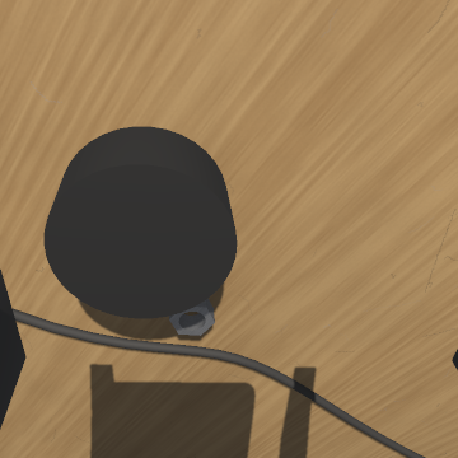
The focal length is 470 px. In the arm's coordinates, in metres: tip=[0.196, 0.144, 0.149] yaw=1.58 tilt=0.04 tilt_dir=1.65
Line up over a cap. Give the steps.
Cap: pixel (141, 224)
Where the gripper would land: (207, 128)
Gap right in the picture ≈ -0.020 m
Gap up in the picture ≈ -0.019 m
Picture right, in the arm's axes = (cos(yaw), sin(yaw)) = (cos(1.58), sin(1.58)) = (-0.009, 1.000)
Picture up, in the arm's axes = (-sin(yaw), cos(yaw)) = (-1.000, -0.009)
Move = gap right × picture right + gap up × picture up = -0.020 × (-0.009, 1.000) + (-0.019) × (-1.000, -0.009) = (0.019, -0.020) m
New position = tip + move = (0.196, 0.144) + (0.019, -0.020) = (0.215, 0.124) m
Length of the move = √(0.019² + (-0.020)²) = 0.028 m
Lined up before the move (within 0.02 m)? 0.028 ≥ 0.02, so no
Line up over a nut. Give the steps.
Nut: pixel (194, 321)
Where the gripper would land: (207, 128)
Gap right in the picture ≈ -0.003 m
Gap up in the picture ≈ -0.083 m
Picture right, in the arm's axes = (cos(yaw), sin(yaw)) = (cos(1.58), sin(1.58)) = (-0.009, 1.000)
Picture up, in the arm's axes = (-sin(yaw), cos(yaw)) = (-1.000, -0.009)
Move = gap right × picture right + gap up × picture up = -0.003 × (-0.009, 1.000) + (-0.083) × (-1.000, -0.009) = (0.083, -0.002) m
New position = tip + move = (0.196, 0.144) + (0.083, -0.002) = (0.279, 0.142) m
Length of the move = √(0.083² + (-0.002)²) = 0.083 m
Lined up before the move (within 0.02 m)? 0.083 ≥ 0.02, so no
